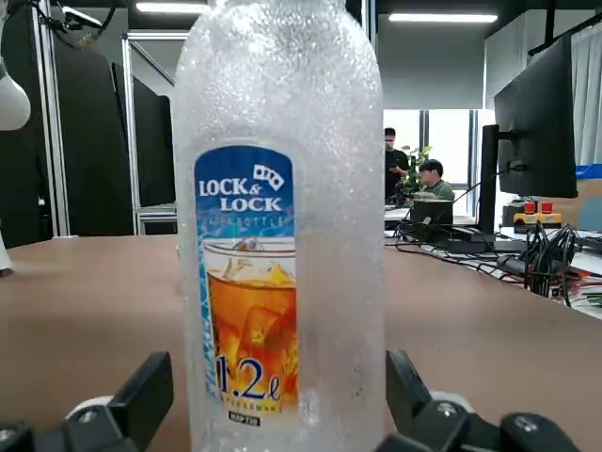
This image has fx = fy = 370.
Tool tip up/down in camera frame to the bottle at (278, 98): up
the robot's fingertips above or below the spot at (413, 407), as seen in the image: above
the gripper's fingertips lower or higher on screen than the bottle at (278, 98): lower
